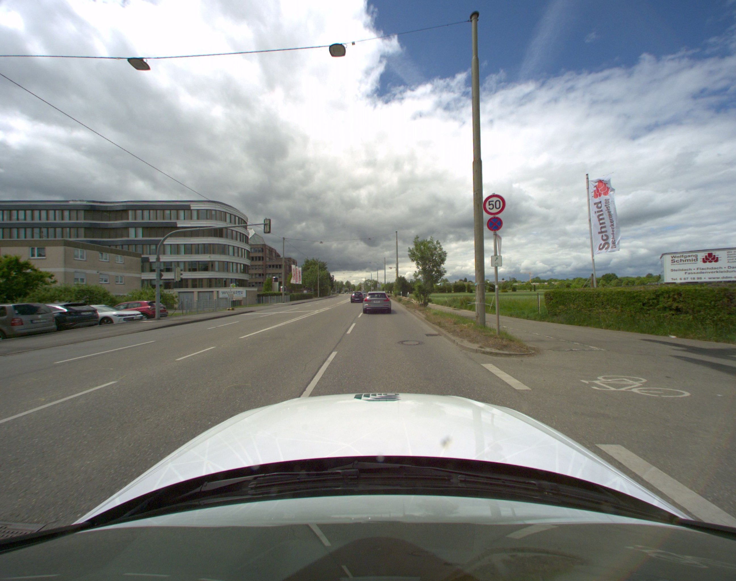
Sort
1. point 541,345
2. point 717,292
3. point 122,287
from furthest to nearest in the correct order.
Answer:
1. point 122,287
2. point 717,292
3. point 541,345

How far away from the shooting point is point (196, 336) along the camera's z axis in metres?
10.6

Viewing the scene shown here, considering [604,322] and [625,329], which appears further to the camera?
[604,322]

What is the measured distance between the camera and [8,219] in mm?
53766

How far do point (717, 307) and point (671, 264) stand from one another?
4256mm

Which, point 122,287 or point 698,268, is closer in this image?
point 698,268

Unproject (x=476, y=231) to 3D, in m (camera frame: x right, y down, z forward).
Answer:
(3.39, -1.85, 9.07)

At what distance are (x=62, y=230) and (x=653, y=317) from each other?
84.9 metres

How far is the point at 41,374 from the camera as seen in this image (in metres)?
5.83

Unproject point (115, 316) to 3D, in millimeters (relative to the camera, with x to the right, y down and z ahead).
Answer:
(-14661, 1538, 15646)

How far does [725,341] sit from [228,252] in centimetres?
6458

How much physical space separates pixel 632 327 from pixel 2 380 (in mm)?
18970

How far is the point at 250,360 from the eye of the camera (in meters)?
6.24

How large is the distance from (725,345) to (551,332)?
4.33 meters

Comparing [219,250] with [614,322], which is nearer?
[614,322]

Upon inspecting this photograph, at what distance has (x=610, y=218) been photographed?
14.1 m

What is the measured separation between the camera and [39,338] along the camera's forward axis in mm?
11035

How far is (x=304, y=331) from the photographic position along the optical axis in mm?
10543

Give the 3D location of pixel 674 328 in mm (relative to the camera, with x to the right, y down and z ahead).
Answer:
(10714, 1382, 9780)

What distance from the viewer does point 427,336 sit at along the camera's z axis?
29.4ft

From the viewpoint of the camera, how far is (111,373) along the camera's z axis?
18.1 ft

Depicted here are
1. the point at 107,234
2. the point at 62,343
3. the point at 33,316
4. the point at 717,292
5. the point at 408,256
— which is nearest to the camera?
the point at 717,292

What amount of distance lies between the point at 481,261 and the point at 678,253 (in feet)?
33.4
